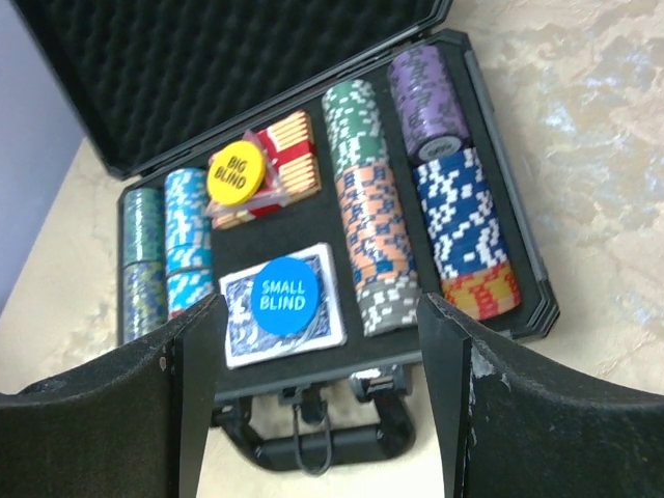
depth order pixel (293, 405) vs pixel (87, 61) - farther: pixel (87, 61)
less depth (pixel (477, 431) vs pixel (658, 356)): pixel (477, 431)
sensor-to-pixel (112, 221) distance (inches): 19.9
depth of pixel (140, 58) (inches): 15.6
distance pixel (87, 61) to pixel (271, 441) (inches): 14.5
